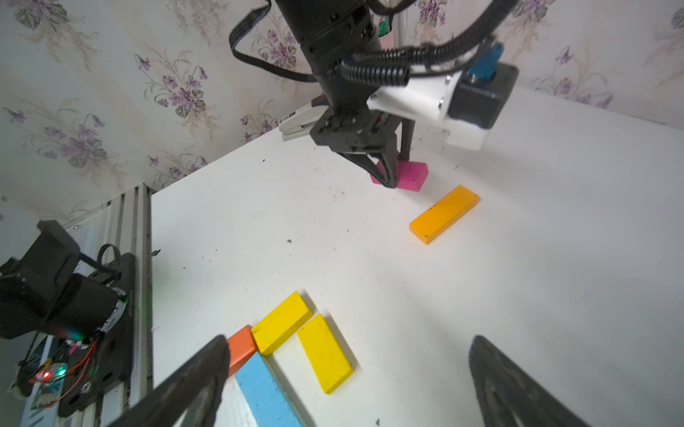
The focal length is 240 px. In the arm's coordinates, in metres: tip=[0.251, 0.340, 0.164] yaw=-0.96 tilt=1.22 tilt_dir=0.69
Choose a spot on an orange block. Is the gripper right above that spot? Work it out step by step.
Orange block: at (241, 343)
Spot straight below the gripper: (382, 403)
Error right in the picture ≈ -0.143 m
Error up in the picture ≈ 0.047 m
Picture right, in the arm's axes = (cos(yaw), sin(yaw)) = (cos(-0.96), sin(-0.96)) = (0.574, -0.819)
Picture up, in the arm's axes = (-sin(yaw), cos(yaw)) = (0.819, 0.574)
Move = error right × picture right + error up × picture up = -0.143 × (0.574, -0.819) + 0.047 × (0.819, 0.574) = (-0.044, 0.144) m
New position = tip + move = (0.251, 0.340) + (-0.044, 0.144) = (0.207, 0.484) m
Distance to move = √((-0.044)² + 0.144²) = 0.151 m
Lined up (within 0.02 m)? 0.151 ≥ 0.02, so no
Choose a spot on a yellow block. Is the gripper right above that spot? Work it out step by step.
Yellow block: at (435, 220)
Spot straight below the gripper: (382, 403)
Error right in the picture ≈ 0.084 m
Error up in the picture ≈ 0.168 m
Picture right, in the arm's axes = (cos(yaw), sin(yaw)) = (cos(-0.96), sin(-0.96)) = (0.574, -0.819)
Picture up, in the arm's axes = (-sin(yaw), cos(yaw)) = (0.819, 0.574)
Move = error right × picture right + error up × picture up = 0.084 × (0.574, -0.819) + 0.168 × (0.819, 0.574) = (0.186, 0.028) m
New position = tip + move = (0.251, 0.340) + (0.186, 0.028) = (0.437, 0.368) m
Distance to move = √(0.186² + 0.028²) = 0.188 m
Lined up (within 0.02 m)? 0.188 ≥ 0.02, so no
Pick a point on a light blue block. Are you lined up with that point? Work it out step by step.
Light blue block: at (264, 396)
Spot straight below the gripper: (382, 403)
Error right in the picture ≈ -0.105 m
Error up in the picture ≈ 0.004 m
Picture right, in the arm's axes = (cos(yaw), sin(yaw)) = (cos(-0.96), sin(-0.96)) = (0.574, -0.819)
Picture up, in the arm's axes = (-sin(yaw), cos(yaw)) = (0.819, 0.574)
Move = error right × picture right + error up × picture up = -0.105 × (0.574, -0.819) + 0.004 × (0.819, 0.574) = (-0.057, 0.088) m
New position = tip + move = (0.251, 0.340) + (-0.057, 0.088) = (0.194, 0.428) m
Distance to move = √((-0.057)² + 0.088²) = 0.105 m
Lined up (within 0.02 m)? 0.105 ≥ 0.02, so no
